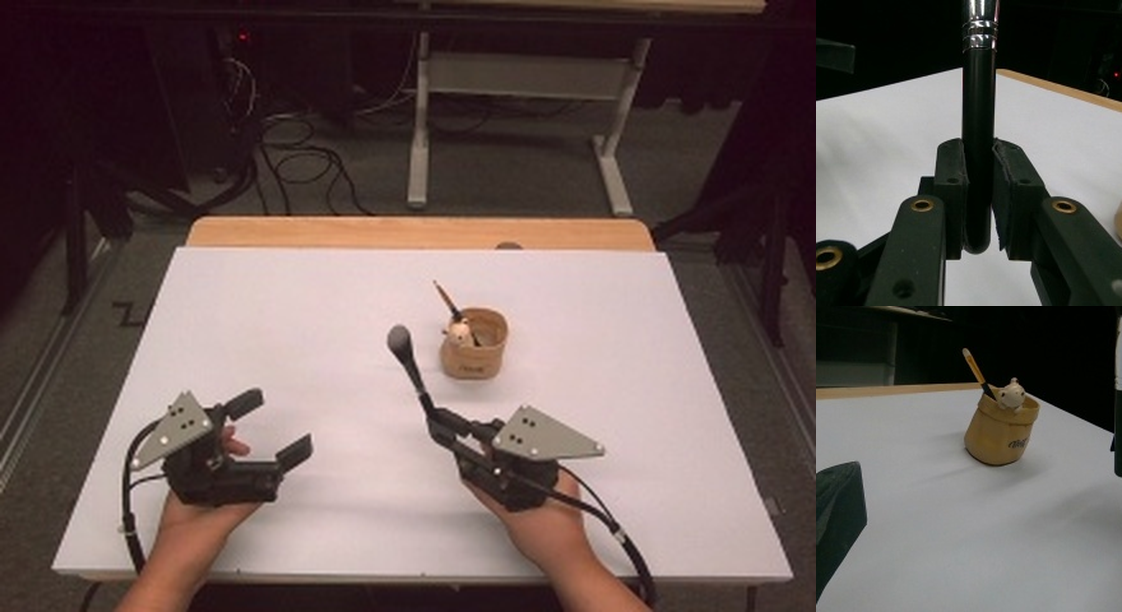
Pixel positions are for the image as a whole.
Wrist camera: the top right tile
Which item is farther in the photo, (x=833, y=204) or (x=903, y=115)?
(x=903, y=115)

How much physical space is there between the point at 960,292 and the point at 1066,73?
1.427 meters

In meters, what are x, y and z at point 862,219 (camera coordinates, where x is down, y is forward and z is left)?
(0.056, 0.225, 0.089)

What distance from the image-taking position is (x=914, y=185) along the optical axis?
0.868ft

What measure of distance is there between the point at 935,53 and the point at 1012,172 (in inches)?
44.22

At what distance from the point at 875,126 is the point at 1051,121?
24.0cm

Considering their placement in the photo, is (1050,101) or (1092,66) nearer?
(1050,101)

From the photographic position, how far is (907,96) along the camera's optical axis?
46.2cm

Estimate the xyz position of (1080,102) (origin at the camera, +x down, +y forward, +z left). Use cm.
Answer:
(-8.0, 45.0, -17.7)

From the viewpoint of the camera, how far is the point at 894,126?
367 mm

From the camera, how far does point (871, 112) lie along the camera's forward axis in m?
0.404

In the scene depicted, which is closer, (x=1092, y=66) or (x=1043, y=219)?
(x=1043, y=219)

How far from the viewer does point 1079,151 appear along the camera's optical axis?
325 mm

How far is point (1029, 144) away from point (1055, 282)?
10.95 inches

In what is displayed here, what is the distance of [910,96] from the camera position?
18.19 inches

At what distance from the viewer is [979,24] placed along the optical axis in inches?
3.33

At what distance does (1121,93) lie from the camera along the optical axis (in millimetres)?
1777
